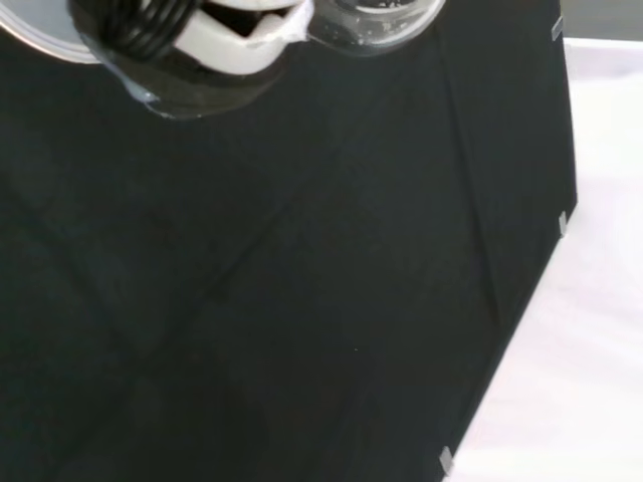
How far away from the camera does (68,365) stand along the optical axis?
0.333 metres

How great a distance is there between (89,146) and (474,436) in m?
0.654

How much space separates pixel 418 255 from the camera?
0.635 metres

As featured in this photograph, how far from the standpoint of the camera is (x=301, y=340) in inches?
19.56

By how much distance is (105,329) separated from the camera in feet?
1.141

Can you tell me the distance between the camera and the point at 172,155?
1.199 feet

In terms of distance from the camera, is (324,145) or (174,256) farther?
(324,145)

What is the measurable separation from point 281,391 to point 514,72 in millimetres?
504

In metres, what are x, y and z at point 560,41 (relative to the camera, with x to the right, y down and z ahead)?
(0.331, -0.282, 0.871)

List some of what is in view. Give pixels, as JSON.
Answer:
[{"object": "clear vessel", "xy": [377, 18]}]

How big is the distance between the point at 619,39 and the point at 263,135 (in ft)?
2.389

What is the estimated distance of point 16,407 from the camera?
0.313 metres

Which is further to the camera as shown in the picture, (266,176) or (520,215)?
(520,215)

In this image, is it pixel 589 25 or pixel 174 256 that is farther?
pixel 589 25

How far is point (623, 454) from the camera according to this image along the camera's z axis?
75.0 centimetres

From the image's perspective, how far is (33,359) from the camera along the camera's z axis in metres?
0.316

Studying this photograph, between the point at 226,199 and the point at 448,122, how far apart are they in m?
0.321

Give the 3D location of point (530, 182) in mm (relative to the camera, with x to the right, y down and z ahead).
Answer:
(290, -84, 867)
